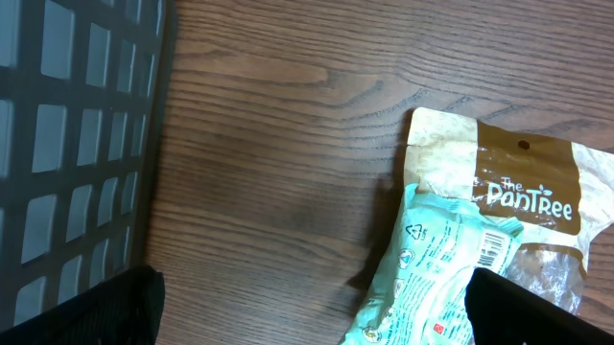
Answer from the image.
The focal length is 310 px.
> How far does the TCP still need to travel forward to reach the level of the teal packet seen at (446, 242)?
7.3 cm
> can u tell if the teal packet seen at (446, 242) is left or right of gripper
right
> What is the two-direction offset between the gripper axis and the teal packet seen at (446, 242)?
right by 8.1 cm / down by 4.3 cm
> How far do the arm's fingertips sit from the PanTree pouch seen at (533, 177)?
17.8 cm
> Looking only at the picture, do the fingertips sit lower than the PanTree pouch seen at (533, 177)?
yes
